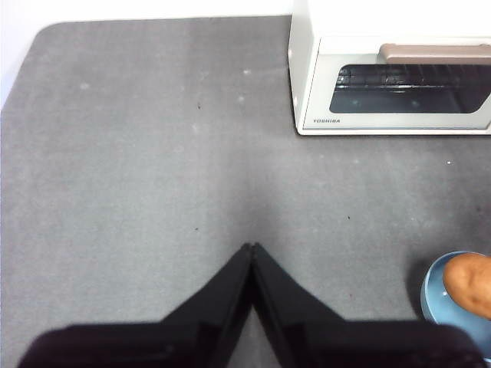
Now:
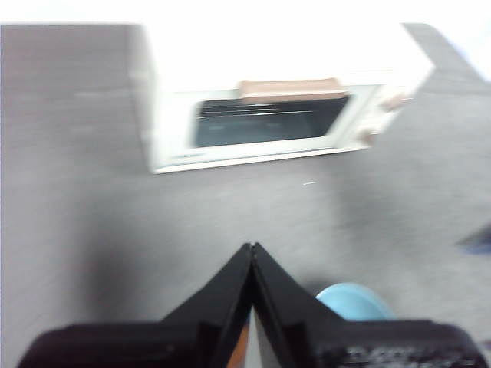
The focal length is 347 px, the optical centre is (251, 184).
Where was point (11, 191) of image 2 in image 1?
[190, 139]
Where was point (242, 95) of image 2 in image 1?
[385, 57]
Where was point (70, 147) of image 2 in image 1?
[234, 111]
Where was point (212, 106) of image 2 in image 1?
[353, 72]
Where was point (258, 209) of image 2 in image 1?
[390, 179]
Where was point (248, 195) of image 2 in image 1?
[382, 166]
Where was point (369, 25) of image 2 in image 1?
out of view
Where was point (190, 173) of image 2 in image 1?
[328, 140]
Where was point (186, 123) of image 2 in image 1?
[331, 87]
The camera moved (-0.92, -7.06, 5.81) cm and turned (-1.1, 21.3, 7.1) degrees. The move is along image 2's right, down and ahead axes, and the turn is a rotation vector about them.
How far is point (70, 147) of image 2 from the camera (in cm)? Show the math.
Match in image 1: (234, 111)
Lens distortion: small
Without the rotation = (234, 111) rotated by (1.1, -21.3, -7.1) degrees = (85, 108)
Disparity in y = 108 − 147 = -39 px
Pixels from centre = 108 − 184 = -76 px
Depth = (focal length × move down − pixels from centre × move ahead) / disparity = (347 × (-7.06) − (-76) × 5.81) / (-39) = (-2449.82 − (-441.56)) / (-39) = -2008.26 / (-39) = 51.5 cm
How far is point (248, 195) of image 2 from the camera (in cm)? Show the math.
Match in image 1: (382, 166)
Lens distortion: small
Without the rotation = (382, 166) rotated by (1.1, -21.3, -7.1) degrees = (244, 153)
Disparity in y = 153 − 195 = -42 px
Pixels from centre = 153 − 184 = -31 px
Depth = (focal length × move down − pixels from centre × move ahead) / disparity = (347 × (-7.06) − (-31) × 5.81) / (-42) = (-2449.82 − (-180.11)) / (-42) = -2269.71 / (-42) = 54.0 cm
